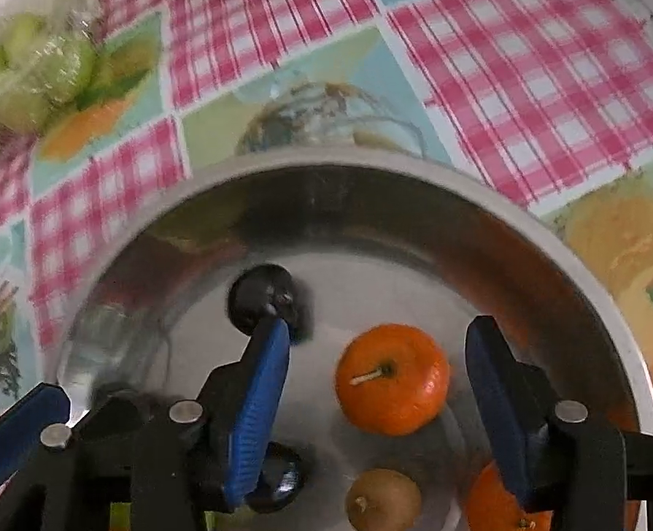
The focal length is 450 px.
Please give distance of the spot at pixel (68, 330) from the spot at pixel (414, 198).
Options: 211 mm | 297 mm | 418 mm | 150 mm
150 mm
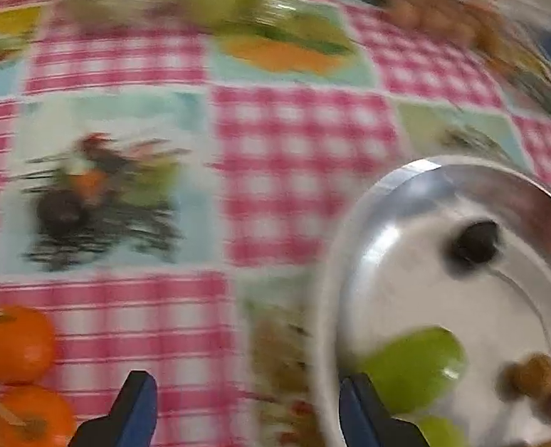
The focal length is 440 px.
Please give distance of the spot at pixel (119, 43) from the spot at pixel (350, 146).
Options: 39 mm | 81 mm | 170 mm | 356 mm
170 mm
